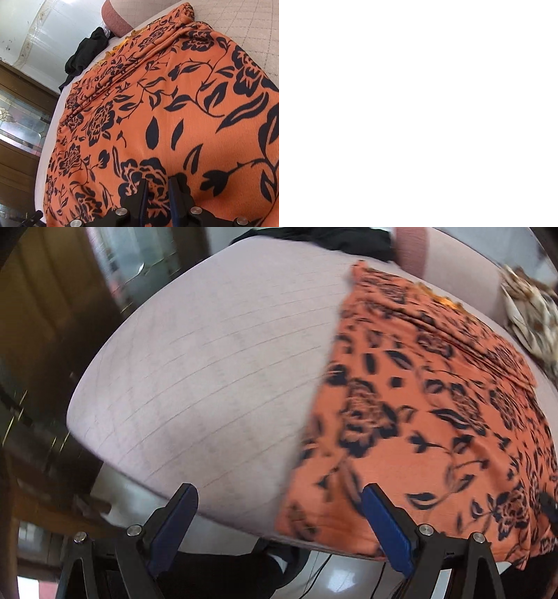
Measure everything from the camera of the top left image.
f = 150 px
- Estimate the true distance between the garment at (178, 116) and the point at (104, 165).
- 112 mm
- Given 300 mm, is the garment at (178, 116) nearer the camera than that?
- yes
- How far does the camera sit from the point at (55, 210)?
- 238 mm
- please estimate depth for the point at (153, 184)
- 125 mm
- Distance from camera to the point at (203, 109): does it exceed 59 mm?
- yes
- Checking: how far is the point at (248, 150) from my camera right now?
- 80 mm
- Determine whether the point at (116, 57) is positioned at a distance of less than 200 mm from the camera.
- no
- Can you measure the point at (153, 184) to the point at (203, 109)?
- 82 mm
